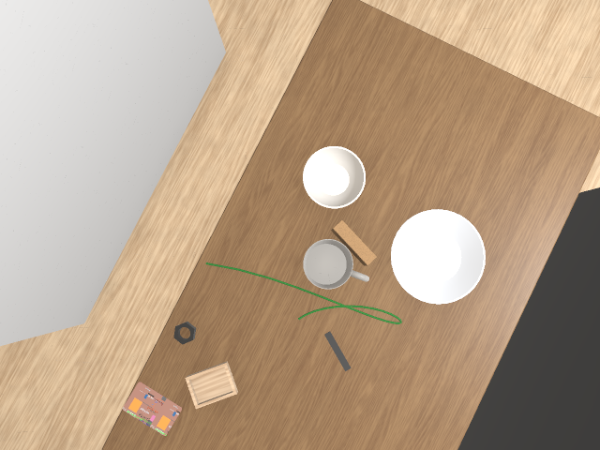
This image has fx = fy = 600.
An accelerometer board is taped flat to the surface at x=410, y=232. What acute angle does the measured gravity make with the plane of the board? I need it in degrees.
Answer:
56 deg
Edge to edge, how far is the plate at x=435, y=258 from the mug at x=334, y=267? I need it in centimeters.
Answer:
4.5 centimeters
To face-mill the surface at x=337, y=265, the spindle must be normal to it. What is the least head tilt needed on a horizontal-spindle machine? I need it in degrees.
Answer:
90 deg
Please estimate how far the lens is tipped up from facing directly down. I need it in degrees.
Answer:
4 deg
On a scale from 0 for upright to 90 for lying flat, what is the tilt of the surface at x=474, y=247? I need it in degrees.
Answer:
54 deg
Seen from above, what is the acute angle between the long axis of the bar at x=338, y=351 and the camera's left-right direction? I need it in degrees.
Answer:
60 deg
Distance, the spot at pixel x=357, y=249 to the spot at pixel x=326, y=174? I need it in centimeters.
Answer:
14.7 centimeters
